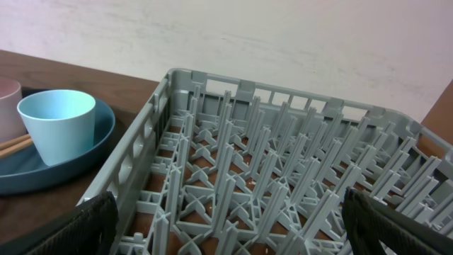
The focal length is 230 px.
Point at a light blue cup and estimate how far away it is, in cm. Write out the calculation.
Position in the image: (55, 110)
Endpoints: (50, 90), (78, 156)
Size in pixels = √((78 − 50)² + (156 − 90)²) = 72 px
Real size ≈ 9.0 cm
Depth = focal length × real size / size in pixels = 230 × 9.0 / 72 = 28.8 cm
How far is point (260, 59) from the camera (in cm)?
56.2
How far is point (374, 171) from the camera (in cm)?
42.9
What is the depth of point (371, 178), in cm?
41.4
